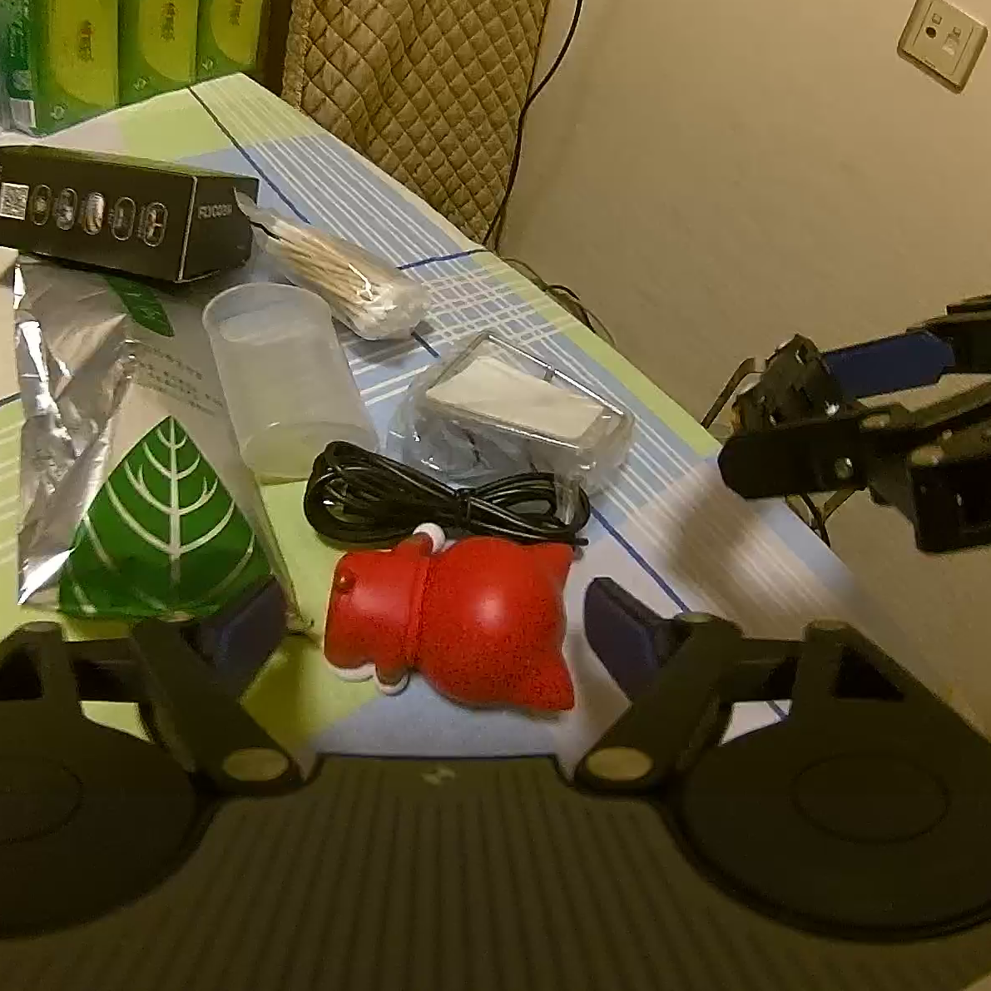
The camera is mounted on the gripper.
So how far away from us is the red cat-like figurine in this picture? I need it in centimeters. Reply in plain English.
Roughly 15.3 centimeters from the viewpoint.
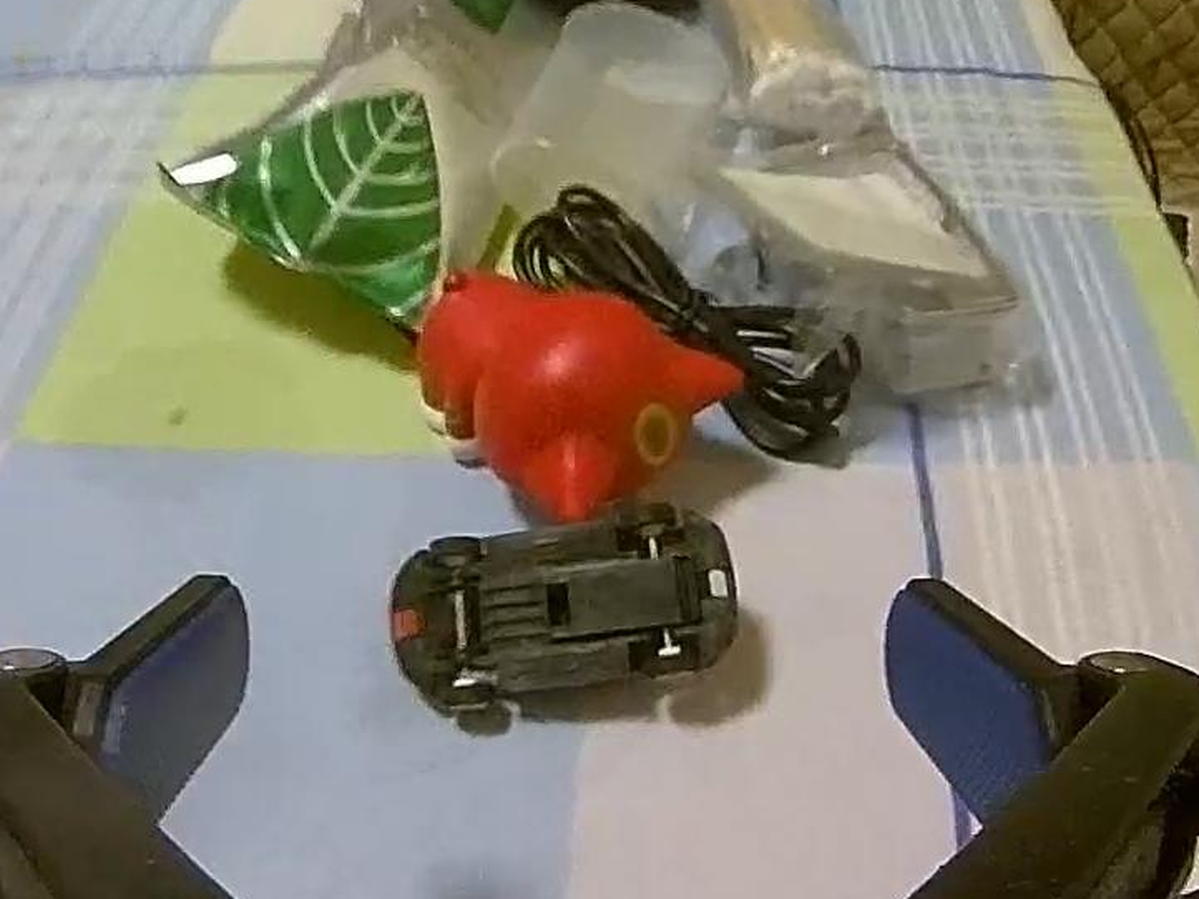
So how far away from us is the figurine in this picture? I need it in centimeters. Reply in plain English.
Roughly 25.1 centimeters from the viewpoint.
